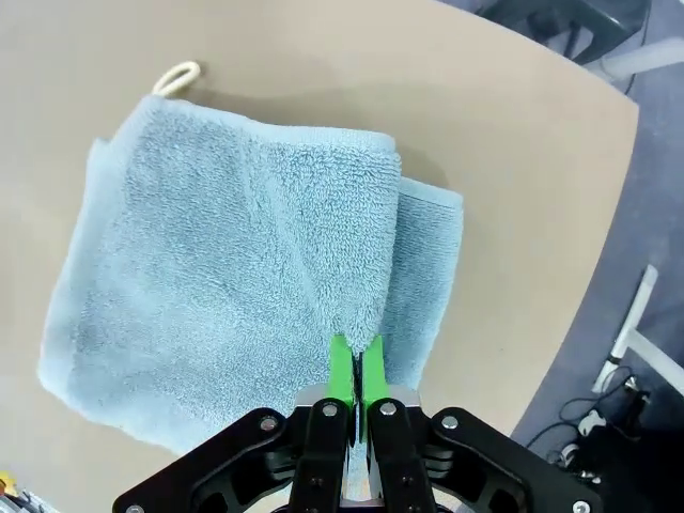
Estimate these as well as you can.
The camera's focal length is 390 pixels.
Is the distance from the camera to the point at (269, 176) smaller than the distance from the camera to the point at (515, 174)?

yes

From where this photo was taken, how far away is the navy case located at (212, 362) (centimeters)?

not in frame

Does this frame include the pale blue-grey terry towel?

yes

